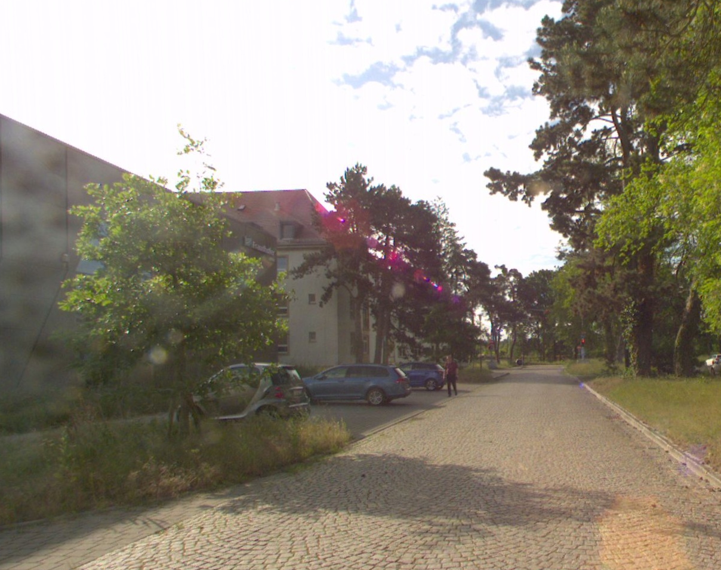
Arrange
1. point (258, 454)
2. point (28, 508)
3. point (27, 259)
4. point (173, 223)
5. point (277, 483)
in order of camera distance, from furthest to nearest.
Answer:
point (27, 259), point (173, 223), point (258, 454), point (277, 483), point (28, 508)

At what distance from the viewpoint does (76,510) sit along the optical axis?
697 cm

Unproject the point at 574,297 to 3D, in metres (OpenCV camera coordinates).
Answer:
(12.68, 0.56, 32.77)

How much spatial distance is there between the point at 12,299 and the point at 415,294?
1353 inches

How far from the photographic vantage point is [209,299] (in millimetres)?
11718

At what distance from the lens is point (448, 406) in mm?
19401

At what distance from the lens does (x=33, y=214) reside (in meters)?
26.3

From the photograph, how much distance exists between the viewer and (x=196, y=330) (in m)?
10.7

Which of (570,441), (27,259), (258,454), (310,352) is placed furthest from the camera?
(310,352)

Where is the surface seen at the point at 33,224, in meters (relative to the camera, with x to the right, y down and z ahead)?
(-11.37, -1.99, 26.16)

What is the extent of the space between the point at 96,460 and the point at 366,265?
50101 mm

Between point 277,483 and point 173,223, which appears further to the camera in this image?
point 173,223

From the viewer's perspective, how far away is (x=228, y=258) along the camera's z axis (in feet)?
37.7

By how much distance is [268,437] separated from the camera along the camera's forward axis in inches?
376

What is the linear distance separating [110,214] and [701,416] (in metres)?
11.5

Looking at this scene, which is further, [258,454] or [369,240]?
[369,240]

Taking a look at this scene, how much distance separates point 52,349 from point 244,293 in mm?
17251

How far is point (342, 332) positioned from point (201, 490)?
160 feet

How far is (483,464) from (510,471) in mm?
680

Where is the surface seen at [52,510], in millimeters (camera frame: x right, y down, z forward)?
(-3068, 2369, 7005)

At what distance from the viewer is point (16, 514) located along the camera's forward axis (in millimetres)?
6785

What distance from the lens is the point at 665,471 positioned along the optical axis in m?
6.95

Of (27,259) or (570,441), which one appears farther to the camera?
(27,259)
